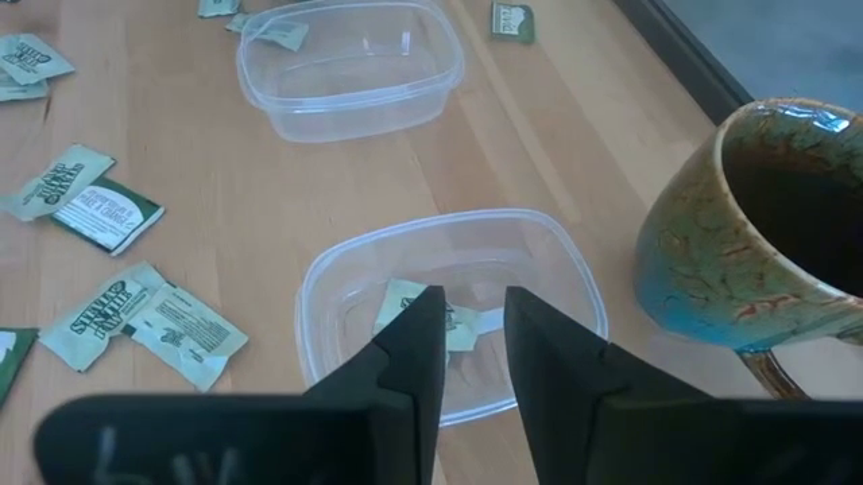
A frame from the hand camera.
Which thirds line could the small green-white packet at (82, 163) reach without crossing the centre of the frame: left or right? Answer: left
If objects are stored in an array ordered by image column, with index 0 at the left, which gets the last index: the green packet at (109, 214) or the brown mug? Answer: the brown mug
Moving straight from the camera at a steady speed, which of the brown mug or the green packet at (109, 214) would be reached later? Answer: the green packet
Imagine looking back at the camera from the far side of the scene. Would the brown mug be on your right or left compared to the green packet at (109, 214)? Answer: left
Would the camera flash's light be stronger by the time it reached the brown mug than at the small green-white packet at (82, 163)? Answer: yes
Discarding the one that sits lower in the picture, which of the brown mug or the small green-white packet at (82, 163) is kept? Answer: the small green-white packet
